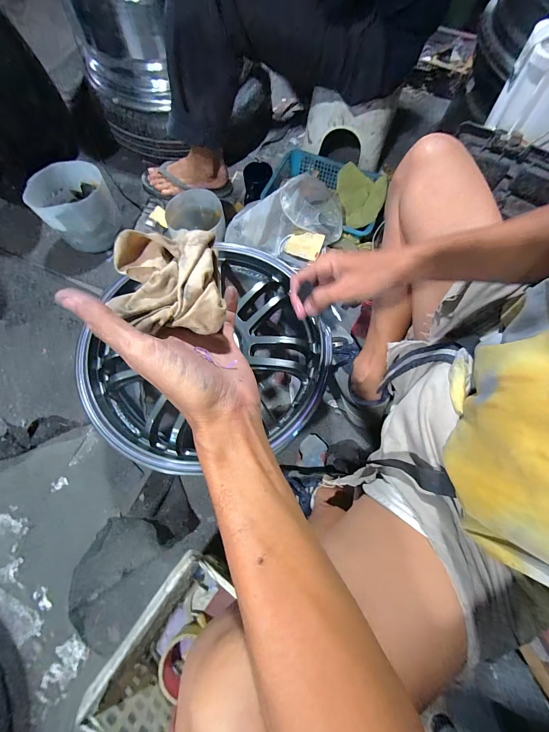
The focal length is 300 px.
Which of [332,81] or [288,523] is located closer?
[288,523]

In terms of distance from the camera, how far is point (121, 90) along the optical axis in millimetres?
740

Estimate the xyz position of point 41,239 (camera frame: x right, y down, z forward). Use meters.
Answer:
(-0.629, -0.341, 0.799)

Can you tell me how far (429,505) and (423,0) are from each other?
2.797 feet

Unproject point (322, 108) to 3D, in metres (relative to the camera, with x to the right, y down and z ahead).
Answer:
(0.122, -0.662, 0.761)

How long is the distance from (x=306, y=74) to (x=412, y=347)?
60.8cm

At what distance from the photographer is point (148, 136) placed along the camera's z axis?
0.793 metres

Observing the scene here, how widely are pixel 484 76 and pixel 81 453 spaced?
121.9 centimetres

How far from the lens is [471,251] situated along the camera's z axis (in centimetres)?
32.6

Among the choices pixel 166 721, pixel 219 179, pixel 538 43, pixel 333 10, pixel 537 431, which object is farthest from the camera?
pixel 219 179

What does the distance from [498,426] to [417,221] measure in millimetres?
330

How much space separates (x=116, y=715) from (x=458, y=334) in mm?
742

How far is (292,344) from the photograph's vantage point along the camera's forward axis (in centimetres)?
52.3

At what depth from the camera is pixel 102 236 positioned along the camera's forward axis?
2.419 feet

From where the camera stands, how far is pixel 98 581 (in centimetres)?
56.9

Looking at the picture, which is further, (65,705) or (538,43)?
(65,705)

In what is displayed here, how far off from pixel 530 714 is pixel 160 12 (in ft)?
4.746

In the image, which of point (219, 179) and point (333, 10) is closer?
point (333, 10)

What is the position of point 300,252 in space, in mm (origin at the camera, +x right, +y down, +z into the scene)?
(57, -248, 651)

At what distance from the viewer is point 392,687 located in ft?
0.530

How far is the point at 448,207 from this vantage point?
0.418 meters

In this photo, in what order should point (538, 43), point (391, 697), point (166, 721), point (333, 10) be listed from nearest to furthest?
point (391, 697)
point (538, 43)
point (166, 721)
point (333, 10)

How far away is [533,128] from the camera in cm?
49.3
